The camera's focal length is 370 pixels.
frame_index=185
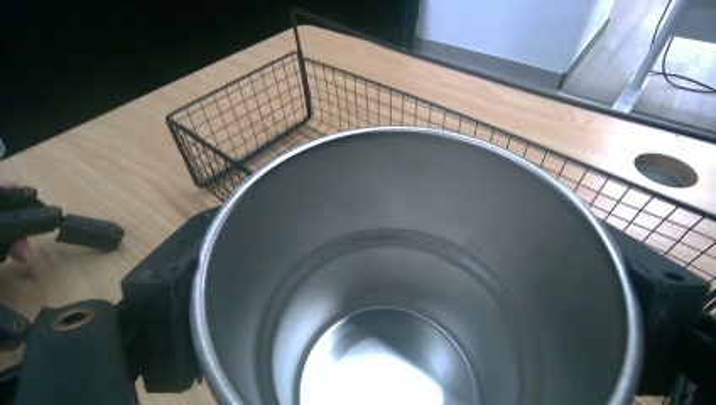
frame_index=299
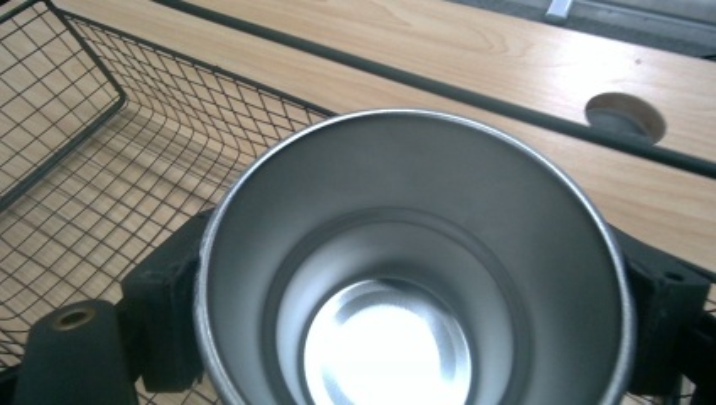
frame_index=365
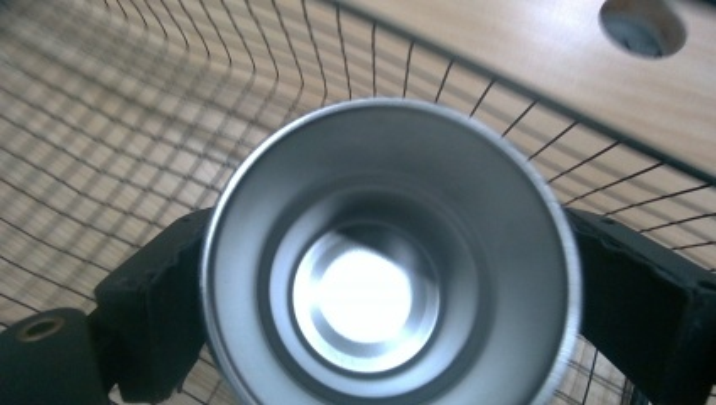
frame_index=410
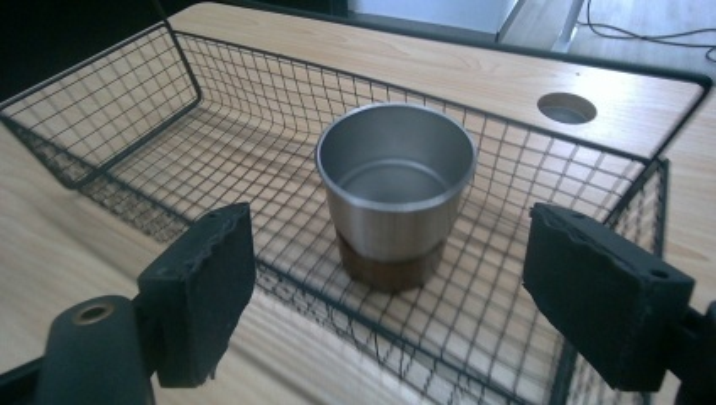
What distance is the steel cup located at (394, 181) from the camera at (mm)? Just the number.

222

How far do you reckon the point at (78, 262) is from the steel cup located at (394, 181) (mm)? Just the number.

227

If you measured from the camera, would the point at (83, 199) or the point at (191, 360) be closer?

point at (191, 360)

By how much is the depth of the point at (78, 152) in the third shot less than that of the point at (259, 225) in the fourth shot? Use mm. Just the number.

88

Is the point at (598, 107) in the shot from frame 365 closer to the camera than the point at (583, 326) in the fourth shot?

No.

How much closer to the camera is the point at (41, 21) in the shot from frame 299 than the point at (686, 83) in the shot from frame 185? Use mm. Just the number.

1367

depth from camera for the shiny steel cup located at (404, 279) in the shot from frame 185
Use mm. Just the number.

112

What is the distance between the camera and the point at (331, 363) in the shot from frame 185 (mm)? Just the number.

104

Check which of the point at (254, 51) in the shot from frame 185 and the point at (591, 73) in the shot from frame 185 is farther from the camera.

point at (591, 73) in the shot from frame 185

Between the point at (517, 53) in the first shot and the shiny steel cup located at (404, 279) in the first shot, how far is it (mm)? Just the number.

1934

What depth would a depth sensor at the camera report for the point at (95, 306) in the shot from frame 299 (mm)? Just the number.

61

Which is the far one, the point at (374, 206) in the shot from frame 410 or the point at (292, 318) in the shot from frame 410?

point at (292, 318) in the shot from frame 410

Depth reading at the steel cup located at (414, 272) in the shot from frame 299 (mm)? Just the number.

111

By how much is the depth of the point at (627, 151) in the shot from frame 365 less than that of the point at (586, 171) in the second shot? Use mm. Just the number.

41

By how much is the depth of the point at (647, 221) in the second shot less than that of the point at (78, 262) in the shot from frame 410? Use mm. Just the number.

48

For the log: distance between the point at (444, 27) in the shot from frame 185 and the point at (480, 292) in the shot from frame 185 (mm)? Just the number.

2017

